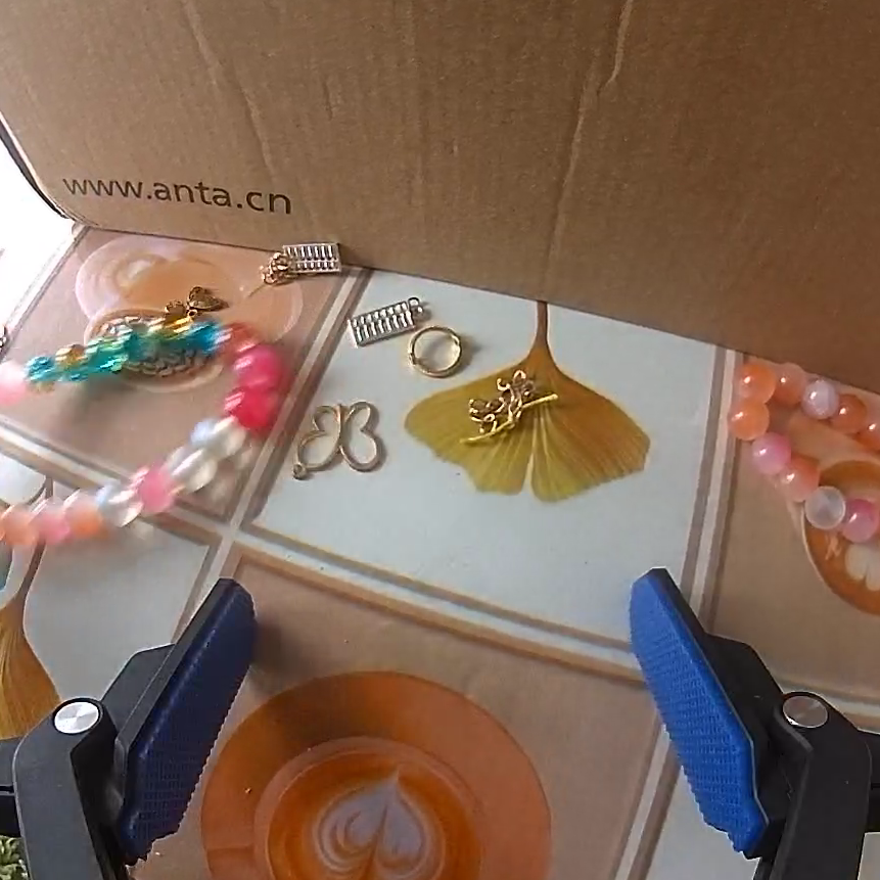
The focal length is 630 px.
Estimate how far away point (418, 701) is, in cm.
11.4
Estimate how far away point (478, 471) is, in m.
0.134
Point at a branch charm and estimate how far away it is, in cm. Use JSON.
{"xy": [509, 410], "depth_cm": 13.8}
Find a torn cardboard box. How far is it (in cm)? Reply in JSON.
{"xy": [586, 67], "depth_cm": 8.7}
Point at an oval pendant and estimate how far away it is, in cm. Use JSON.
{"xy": [156, 359], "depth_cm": 14.4}
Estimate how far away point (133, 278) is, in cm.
15.6
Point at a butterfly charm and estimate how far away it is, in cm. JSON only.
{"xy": [340, 441], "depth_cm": 13.6}
